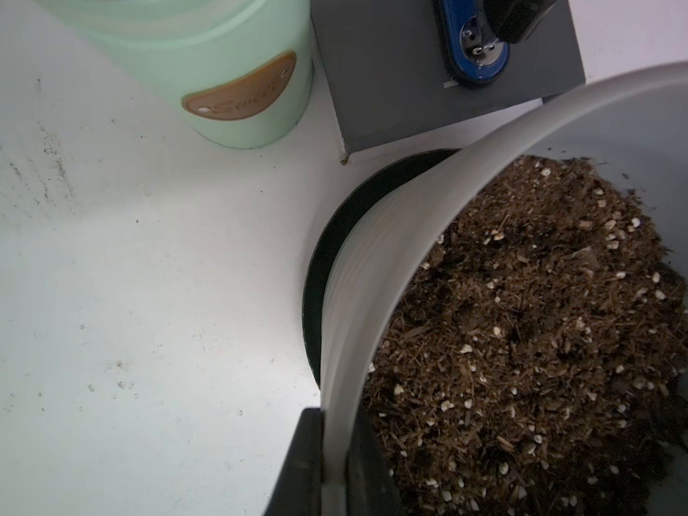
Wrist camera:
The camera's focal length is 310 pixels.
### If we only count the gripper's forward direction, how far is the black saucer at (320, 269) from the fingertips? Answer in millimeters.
~145 millimeters.

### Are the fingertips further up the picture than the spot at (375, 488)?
Yes.

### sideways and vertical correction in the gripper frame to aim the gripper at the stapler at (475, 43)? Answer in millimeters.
Right: 86 millimeters and up: 106 millimeters.

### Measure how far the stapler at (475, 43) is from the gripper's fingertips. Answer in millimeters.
~211 millimeters.

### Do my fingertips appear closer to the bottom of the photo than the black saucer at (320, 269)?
Yes.

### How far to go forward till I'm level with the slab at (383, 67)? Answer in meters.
~0.163 meters.

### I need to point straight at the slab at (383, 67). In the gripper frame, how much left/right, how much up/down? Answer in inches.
Right: 1.2 inches and up: 3.7 inches.

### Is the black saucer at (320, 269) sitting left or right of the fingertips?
Left.

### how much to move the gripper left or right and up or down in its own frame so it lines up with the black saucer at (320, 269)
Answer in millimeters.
Left: 12 millimeters and down: 35 millimeters.

